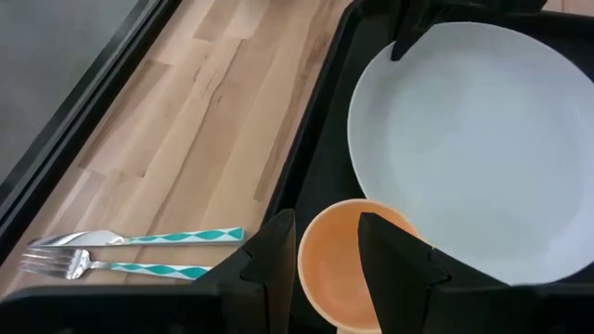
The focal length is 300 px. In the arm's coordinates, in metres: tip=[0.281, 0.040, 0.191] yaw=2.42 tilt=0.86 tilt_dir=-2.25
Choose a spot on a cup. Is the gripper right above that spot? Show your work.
Cup: pixel (329, 260)
Where the gripper would land: (324, 280)
Error right in the image ~ 0.005 m
Error up in the image ~ 0.016 m
Image right, in the arm's axes = (cos(yaw), sin(yaw)) = (cos(2.42), sin(2.42)) = (-0.751, 0.661)
Image up, in the arm's axes = (-sin(yaw), cos(yaw)) = (-0.661, -0.751)
Move = error right * image right + error up * image up = 0.005 * (-0.751, 0.661) + 0.016 * (-0.661, -0.751) = (-0.014, -0.009) m
Goal = tip + move = (0.281, 0.040) + (-0.014, -0.009) = (0.267, 0.031) m
Length of the move = sqrt((-0.014)**2 + (-0.009)**2) = 0.017 m
Lined up (within 0.02 m)? 0.017 < 0.02, so yes
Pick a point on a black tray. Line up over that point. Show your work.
Black tray: pixel (28, 186)
Where the gripper would land: (324, 280)
Error right in the image ~ -0.319 m
Error up in the image ~ 0.110 m
Image right, in the arm's axes = (cos(yaw), sin(yaw)) = (cos(2.42), sin(2.42)) = (-0.751, 0.661)
Image up, in the arm's axes = (-sin(yaw), cos(yaw)) = (-0.661, -0.751)
Move = error right * image right + error up * image up = -0.319 * (-0.751, 0.661) + 0.110 * (-0.661, -0.751) = (0.167, -0.293) m
Goal = tip + move = (0.281, 0.040) + (0.167, -0.293) = (0.448, -0.253) m
Length of the move = sqrt(0.167**2 + (-0.293)**2) = 0.337 m
Lined up before the move (within 0.02 m)? 0.337 >= 0.02, so no
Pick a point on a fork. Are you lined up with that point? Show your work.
Fork: pixel (58, 263)
Where the gripper would land: (324, 280)
Error right in the image ~ -0.266 m
Error up in the image ~ 0.030 m
Image right, in the arm's axes = (cos(yaw), sin(yaw)) = (cos(2.42), sin(2.42)) = (-0.751, 0.661)
Image up, in the arm's axes = (-sin(yaw), cos(yaw)) = (-0.661, -0.751)
Move = error right * image right + error up * image up = -0.266 * (-0.751, 0.661) + 0.030 * (-0.661, -0.751) = (0.180, -0.198) m
Goal = tip + move = (0.281, 0.040) + (0.180, -0.198) = (0.461, -0.158) m
Length of the move = sqrt(0.180**2 + (-0.198)**2) = 0.268 m
Lined up (within 0.02 m)? 0.268 >= 0.02, so no
